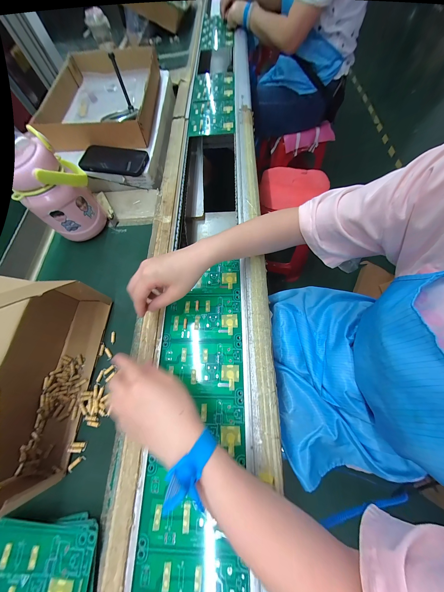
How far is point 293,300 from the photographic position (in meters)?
0.47

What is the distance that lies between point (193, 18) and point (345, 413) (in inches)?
71.49

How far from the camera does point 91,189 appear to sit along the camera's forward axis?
44.7cm

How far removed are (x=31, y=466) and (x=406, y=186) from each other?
0.58 meters

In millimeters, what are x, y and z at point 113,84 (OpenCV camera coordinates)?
(-306, -598, 540)

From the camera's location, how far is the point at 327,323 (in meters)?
0.46

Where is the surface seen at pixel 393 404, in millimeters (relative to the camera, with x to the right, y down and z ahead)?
(206, 130, 229)

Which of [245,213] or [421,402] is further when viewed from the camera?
[245,213]

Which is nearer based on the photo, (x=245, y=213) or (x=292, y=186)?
(x=245, y=213)

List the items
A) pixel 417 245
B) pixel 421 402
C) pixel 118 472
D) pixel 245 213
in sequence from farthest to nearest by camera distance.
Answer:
pixel 245 213, pixel 118 472, pixel 417 245, pixel 421 402

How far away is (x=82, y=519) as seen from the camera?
0.24 m

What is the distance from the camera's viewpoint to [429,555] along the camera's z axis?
0.17 metres

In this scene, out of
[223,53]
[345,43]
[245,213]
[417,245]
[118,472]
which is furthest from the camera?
[223,53]

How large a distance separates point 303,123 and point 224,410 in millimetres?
1147

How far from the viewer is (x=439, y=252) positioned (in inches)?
7.95

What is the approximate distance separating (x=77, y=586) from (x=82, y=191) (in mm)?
543

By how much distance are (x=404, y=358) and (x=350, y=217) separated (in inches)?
7.23

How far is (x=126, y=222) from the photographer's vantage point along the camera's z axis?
1.386ft

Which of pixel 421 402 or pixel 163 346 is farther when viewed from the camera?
pixel 163 346

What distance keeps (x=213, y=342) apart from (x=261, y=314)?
9.5 centimetres

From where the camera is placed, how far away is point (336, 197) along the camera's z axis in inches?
11.41

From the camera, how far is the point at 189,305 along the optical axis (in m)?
0.35

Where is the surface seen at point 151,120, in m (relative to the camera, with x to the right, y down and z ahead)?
(-0.183, -0.456, 0.495)
